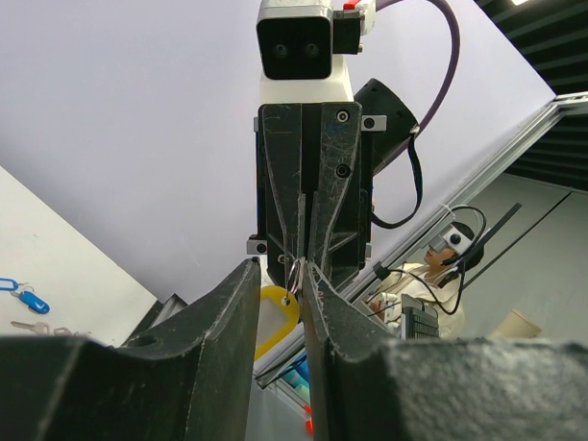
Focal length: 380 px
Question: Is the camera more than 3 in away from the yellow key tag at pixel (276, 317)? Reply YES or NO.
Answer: YES

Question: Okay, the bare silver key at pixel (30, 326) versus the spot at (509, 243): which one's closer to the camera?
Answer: The bare silver key at pixel (30, 326)

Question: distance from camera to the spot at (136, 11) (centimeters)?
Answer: 76 cm

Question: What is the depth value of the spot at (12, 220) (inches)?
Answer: 27 in

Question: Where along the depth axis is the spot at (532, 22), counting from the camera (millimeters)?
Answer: 2715 mm

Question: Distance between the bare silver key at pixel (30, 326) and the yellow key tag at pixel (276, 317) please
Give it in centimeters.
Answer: 55 cm

